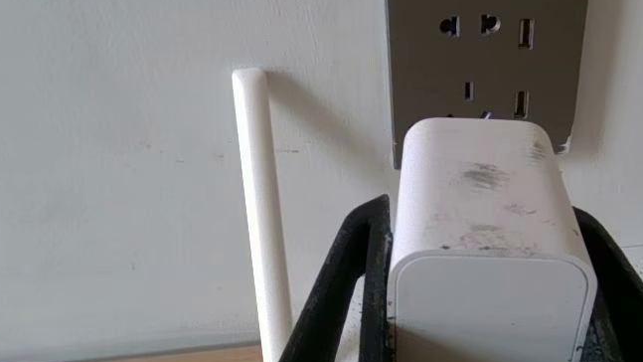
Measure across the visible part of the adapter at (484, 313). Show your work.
True size ~ 2.9 cm
Edges: (391, 313), (591, 313)
Apparent size = 591 - 391 = 200 px
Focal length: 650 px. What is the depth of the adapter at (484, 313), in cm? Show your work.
Distance from the camera = focal length * true size / apparent size = 650 * 2.9 / 200 = 9.4 cm
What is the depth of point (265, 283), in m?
0.28
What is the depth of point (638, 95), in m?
0.32
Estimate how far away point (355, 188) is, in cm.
32.0
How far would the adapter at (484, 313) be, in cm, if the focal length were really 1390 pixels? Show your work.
Distance from the camera = focal length * true size / apparent size = 1390 * 2.9 / 200 = 20.2 cm
